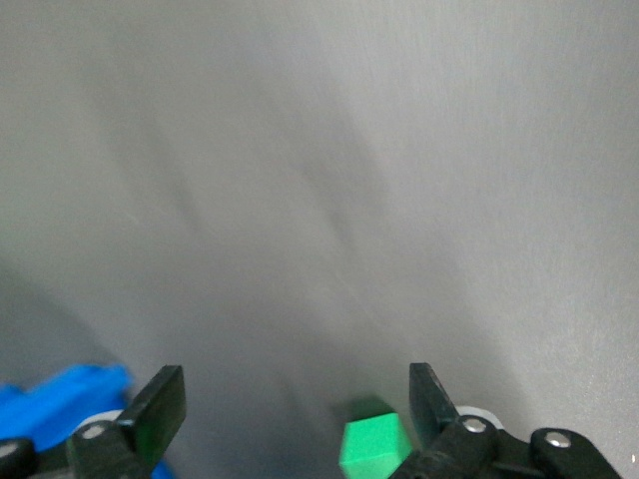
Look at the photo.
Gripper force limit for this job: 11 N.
What's the z-distance of point 13,253 from the camera? (in cm)
=> 30.5 centimetres
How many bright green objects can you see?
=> Just one
Seen from the camera, which is farther off, point 507,210 or point 260,367?
=> point 260,367
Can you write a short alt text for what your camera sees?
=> Black gripper jaws over a plain grey surface, with a green block and a blue object near the bottom edge.
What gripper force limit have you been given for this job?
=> The gripper force limit for this job is 11 N.
Range to the green cube at 372,443? (in cm)
=> 23.7 centimetres
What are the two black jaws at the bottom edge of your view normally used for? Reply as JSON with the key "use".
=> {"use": "gripping and holding objects"}
